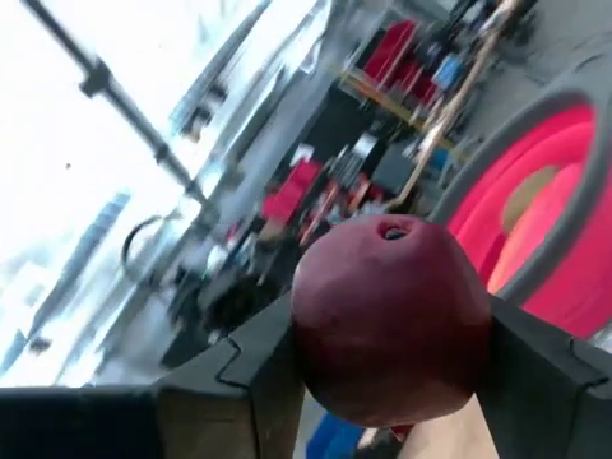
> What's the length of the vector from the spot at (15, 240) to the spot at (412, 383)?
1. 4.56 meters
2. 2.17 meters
1.
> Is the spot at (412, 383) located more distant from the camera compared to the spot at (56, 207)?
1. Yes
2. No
2.
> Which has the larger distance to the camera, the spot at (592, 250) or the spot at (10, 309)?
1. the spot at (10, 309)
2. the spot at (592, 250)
1.
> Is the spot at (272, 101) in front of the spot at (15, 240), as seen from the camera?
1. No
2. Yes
1.
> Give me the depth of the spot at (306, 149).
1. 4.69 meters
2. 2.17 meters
1.
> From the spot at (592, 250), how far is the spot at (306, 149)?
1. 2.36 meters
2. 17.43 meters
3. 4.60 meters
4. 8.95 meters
3.
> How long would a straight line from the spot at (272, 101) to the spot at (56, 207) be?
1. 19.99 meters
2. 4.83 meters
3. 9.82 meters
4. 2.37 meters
4.
